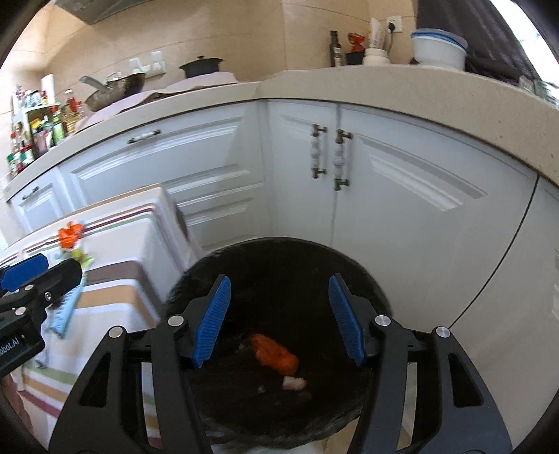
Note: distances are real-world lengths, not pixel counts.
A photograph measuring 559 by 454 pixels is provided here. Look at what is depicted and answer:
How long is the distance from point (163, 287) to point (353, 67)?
40.0cm

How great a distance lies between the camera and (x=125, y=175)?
1.912 feet

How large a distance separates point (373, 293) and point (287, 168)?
19.56 inches

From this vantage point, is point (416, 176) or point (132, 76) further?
point (132, 76)

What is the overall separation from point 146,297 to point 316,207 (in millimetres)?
446

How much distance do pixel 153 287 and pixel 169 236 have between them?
13.5 cm

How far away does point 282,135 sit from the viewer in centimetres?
61.1

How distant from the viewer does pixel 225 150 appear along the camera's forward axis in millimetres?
694

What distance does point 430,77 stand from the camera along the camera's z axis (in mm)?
139

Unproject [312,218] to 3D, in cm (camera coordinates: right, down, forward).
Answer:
(8.7, -1.8, 58.7)

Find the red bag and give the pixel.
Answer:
[276,353]

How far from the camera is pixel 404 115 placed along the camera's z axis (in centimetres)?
22.0

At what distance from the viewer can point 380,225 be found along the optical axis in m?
0.339

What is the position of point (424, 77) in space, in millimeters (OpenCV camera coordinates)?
(149, -153, 146)

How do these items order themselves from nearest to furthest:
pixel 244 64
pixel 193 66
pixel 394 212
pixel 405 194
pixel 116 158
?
pixel 405 194 → pixel 394 212 → pixel 116 158 → pixel 193 66 → pixel 244 64

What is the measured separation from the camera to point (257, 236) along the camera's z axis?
3.106 feet

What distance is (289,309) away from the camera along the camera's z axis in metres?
0.341

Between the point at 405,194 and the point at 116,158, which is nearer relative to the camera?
the point at 405,194
